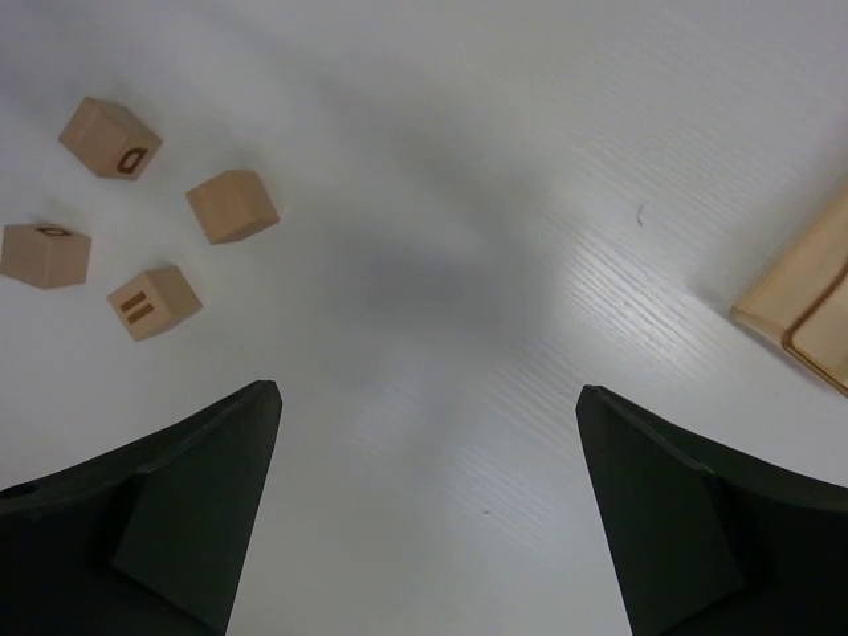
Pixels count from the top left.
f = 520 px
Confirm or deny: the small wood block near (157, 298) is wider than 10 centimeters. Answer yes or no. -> No
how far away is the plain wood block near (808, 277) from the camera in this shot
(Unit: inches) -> Somewhere near 10.3 inches.
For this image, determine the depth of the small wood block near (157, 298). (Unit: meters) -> 0.282 meters from the camera.
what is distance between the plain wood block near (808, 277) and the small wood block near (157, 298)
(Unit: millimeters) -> That's roughly 342 millimeters.
